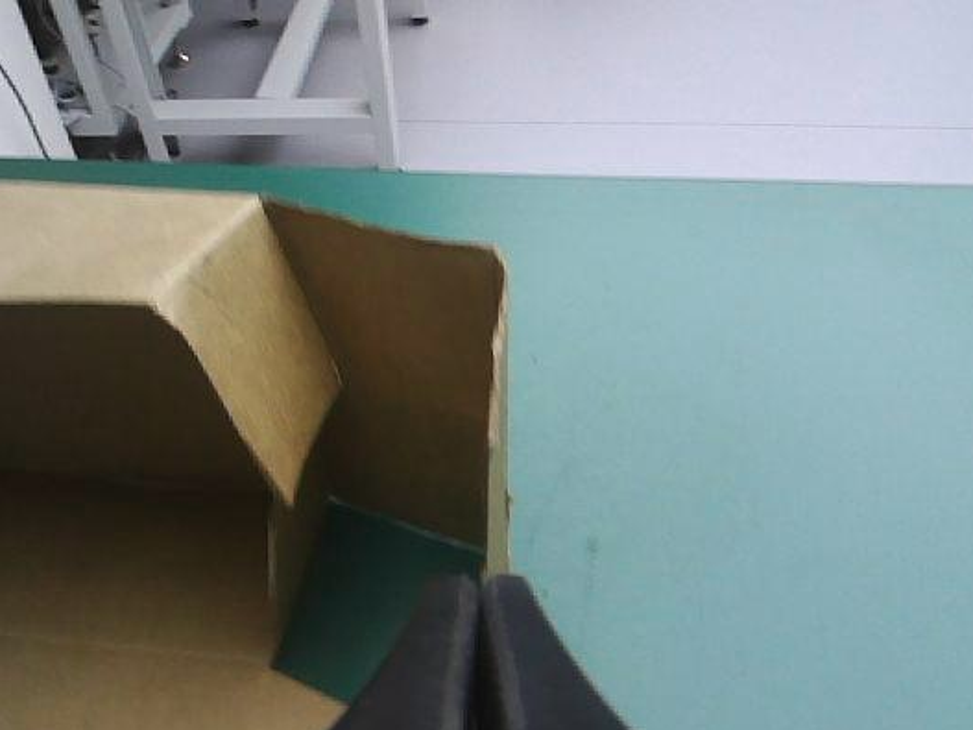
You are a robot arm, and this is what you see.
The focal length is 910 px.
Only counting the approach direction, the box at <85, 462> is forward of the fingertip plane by 32.5 cm.
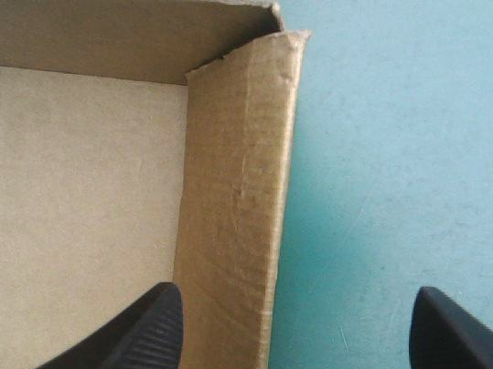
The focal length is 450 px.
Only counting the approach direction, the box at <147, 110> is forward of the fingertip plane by 12.8 cm.
